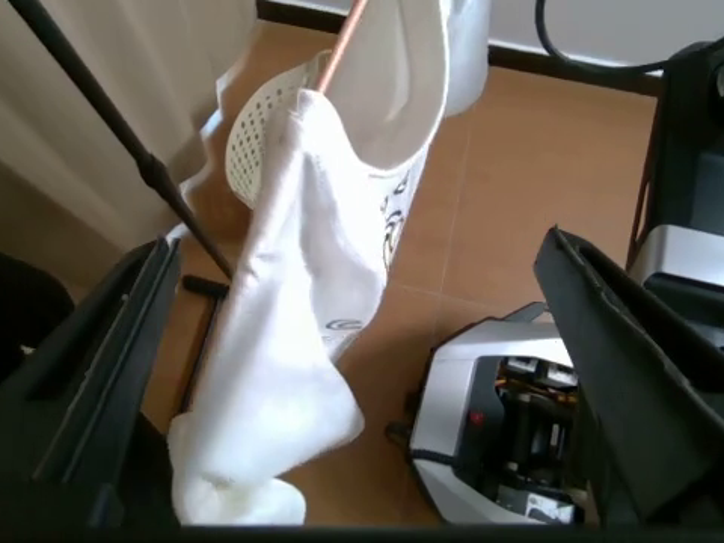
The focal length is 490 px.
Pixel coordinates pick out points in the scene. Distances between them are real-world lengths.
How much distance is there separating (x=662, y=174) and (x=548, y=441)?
0.754 m

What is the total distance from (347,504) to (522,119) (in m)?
1.234

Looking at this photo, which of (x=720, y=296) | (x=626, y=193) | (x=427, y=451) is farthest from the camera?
(x=626, y=193)

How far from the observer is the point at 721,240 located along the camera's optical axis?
471 mm

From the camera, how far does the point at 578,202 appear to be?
148.4 cm

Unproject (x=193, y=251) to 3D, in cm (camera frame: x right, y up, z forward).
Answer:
(-49.1, 6.0, 138.9)

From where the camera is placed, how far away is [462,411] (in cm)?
109.7

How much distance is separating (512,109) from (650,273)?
4.014 feet

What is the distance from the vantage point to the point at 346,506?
125.7cm

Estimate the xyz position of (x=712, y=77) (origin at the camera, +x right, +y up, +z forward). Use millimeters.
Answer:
(348, 194, 515)

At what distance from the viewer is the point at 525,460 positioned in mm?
1077

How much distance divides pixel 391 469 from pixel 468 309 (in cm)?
47.9

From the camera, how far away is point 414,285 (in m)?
1.416

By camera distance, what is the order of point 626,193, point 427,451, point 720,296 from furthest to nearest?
point 626,193 → point 427,451 → point 720,296

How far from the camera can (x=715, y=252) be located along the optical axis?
1.533 ft

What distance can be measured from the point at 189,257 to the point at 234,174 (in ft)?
0.946

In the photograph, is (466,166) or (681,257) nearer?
(681,257)

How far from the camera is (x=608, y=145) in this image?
153.3 centimetres

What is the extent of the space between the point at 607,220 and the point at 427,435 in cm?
84.6

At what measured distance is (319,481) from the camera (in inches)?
50.01

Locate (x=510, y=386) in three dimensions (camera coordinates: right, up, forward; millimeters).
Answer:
(340, -266, 1159)

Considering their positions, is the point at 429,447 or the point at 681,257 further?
the point at 429,447

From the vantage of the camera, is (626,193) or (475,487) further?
(626,193)
